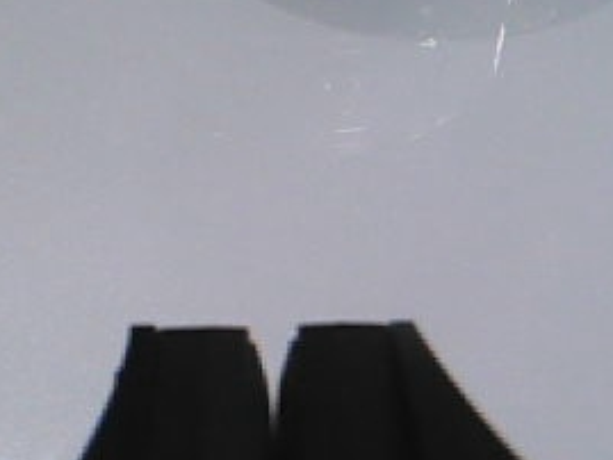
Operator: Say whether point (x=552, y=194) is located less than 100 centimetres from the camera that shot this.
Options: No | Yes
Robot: Yes
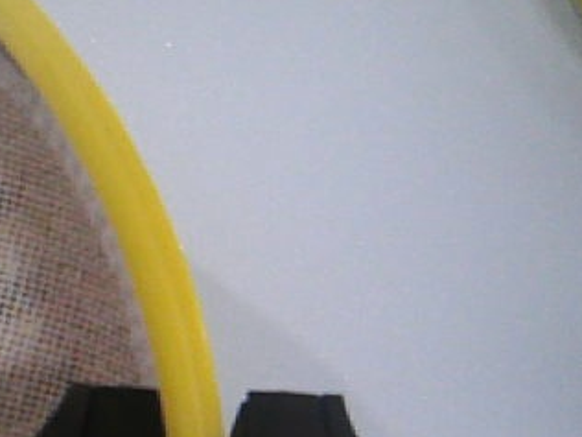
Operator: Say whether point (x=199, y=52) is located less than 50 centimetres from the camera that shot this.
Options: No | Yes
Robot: Yes
